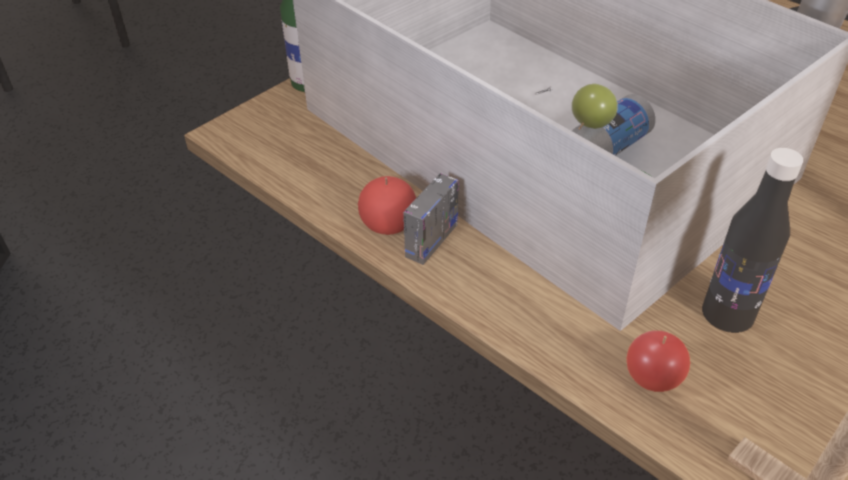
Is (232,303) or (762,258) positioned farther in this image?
(232,303)

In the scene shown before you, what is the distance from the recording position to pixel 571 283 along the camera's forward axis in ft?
3.181

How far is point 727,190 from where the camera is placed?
946 mm

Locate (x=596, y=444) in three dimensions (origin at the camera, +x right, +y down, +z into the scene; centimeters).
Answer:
(33.0, 39.2, 157.4)

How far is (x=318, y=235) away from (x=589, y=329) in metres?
0.375

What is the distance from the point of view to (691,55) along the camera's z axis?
45.89 inches

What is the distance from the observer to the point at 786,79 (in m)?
1.073

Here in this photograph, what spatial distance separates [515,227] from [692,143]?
1.171 feet

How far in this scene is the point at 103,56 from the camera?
2.596 m

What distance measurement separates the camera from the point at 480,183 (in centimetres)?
101.1

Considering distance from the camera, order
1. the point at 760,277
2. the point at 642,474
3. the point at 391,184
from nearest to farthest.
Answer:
the point at 760,277, the point at 391,184, the point at 642,474

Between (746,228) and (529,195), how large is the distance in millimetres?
237

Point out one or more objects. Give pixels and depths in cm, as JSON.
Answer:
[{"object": "box", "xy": [431, 218], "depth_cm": 98.9}]

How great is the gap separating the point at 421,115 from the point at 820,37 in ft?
1.641

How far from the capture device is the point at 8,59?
8.495 ft

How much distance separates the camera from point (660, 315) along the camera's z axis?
959 millimetres

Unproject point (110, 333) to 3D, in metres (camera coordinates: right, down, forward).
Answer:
(-0.680, 0.203, 1.784)

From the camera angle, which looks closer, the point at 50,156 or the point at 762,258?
the point at 762,258
